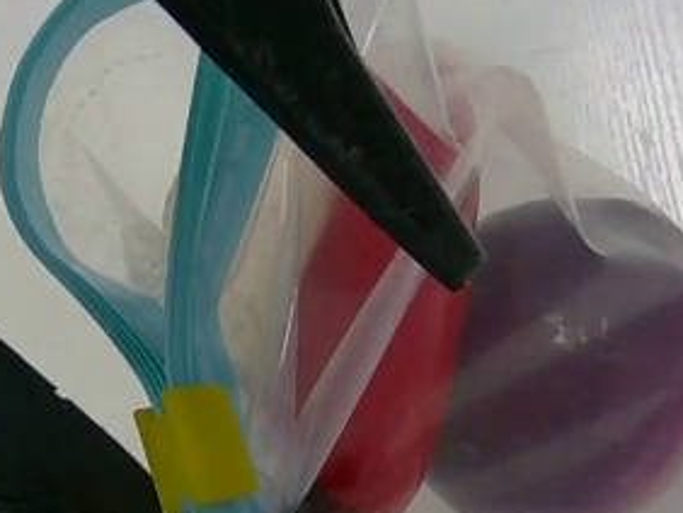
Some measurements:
How far is the surface at (x=594, y=446) to the surface at (x=628, y=76)? Use millimetres. Answer: 205 millimeters
From the camera, how far is the surface at (x=609, y=405)? Use millimetres. Answer: 182 millimeters
Depth estimate for the surface at (x=628, y=76), please. Use millimetres. Answer: 353 millimeters
Which one is more distant from the lens: the surface at (x=318, y=37) or the surface at (x=15, y=15)? Answer: the surface at (x=15, y=15)
